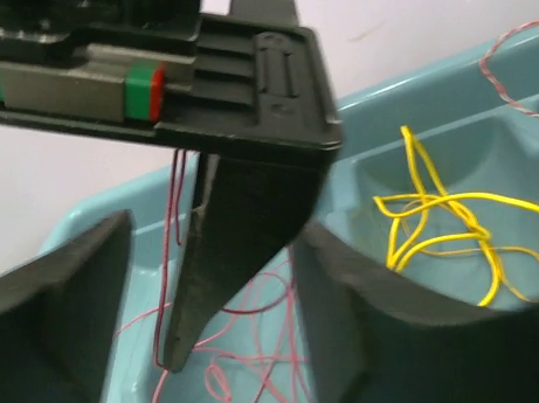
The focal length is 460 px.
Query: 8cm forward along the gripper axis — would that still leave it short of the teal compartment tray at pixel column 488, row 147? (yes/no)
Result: Yes.
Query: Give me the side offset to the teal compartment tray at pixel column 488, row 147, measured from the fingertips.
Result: Right by 18.5cm.
